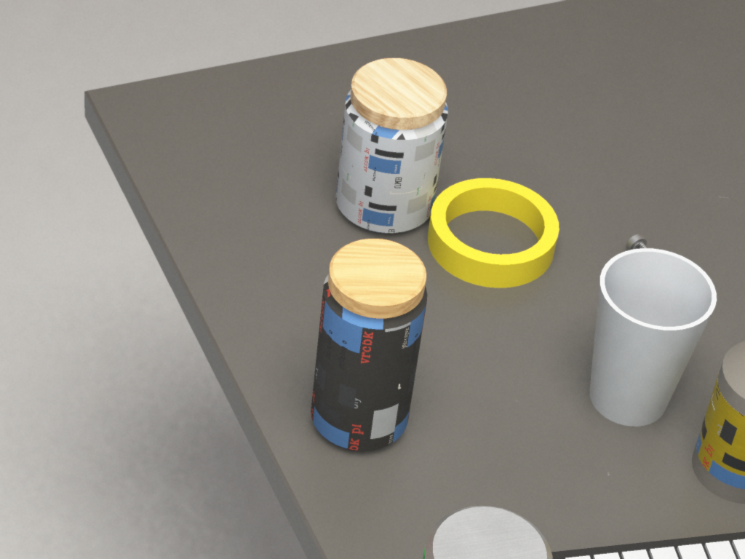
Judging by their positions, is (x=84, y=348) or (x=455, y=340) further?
(x=84, y=348)

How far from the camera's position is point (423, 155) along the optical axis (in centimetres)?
134.0

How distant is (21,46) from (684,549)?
1.603m

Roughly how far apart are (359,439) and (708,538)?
9.38 inches

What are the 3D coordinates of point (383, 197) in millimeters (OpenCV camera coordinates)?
(8, -61, 1359)

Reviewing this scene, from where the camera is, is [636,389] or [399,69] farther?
[399,69]

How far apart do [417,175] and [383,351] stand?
0.230m

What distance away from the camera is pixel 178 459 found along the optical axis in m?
2.019

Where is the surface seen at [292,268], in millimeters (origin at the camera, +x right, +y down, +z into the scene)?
(-60, -8, 1354)

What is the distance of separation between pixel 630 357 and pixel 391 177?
0.790ft

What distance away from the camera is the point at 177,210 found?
1389 millimetres

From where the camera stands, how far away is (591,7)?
163.6cm

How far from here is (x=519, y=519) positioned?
1.059 m

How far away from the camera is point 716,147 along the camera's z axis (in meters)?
1.506

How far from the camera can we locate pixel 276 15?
2.640 m

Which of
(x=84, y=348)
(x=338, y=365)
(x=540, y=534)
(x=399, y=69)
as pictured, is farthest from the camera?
(x=84, y=348)

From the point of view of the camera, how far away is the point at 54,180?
7.662ft
